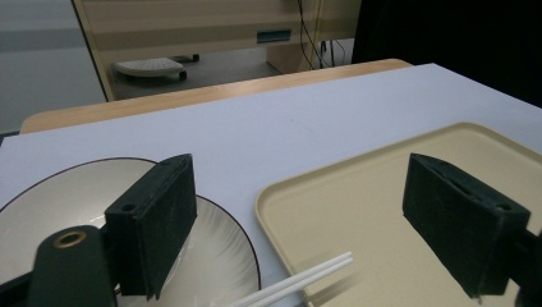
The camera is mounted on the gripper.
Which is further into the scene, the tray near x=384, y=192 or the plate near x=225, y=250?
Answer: the tray
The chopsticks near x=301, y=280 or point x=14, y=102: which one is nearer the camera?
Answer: Closer: the chopsticks near x=301, y=280
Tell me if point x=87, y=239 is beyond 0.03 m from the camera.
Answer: yep
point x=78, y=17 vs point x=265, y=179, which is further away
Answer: The farther one is point x=78, y=17.
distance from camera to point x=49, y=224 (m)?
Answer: Point x=49, y=224 sits about 0.183 m away.
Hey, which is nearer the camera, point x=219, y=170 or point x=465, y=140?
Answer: Point x=219, y=170 is closer to the camera.
